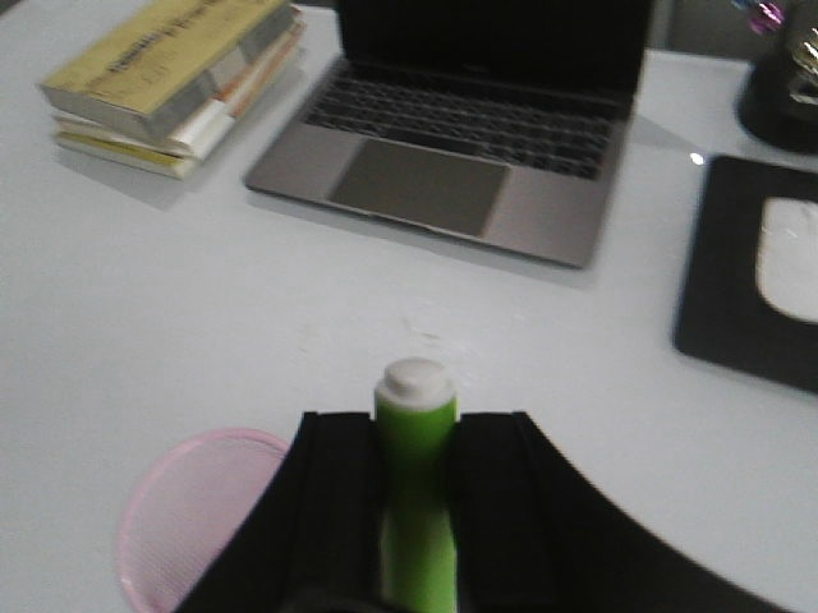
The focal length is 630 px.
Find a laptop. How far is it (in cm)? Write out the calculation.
Position in the image: (469, 120)
Edge pixels: (332, 66), (624, 136)
Size in the image = √((624 − 332)² + (136 − 66)²) = 300 px
Physical size ≈ 30.0 cm
Distance = focal length × physical size ÷ size in the image = 630 × 30.0 ÷ 300 = 63.0 cm
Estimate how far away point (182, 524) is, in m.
0.29
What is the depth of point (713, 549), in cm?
34.3
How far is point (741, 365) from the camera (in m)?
0.41
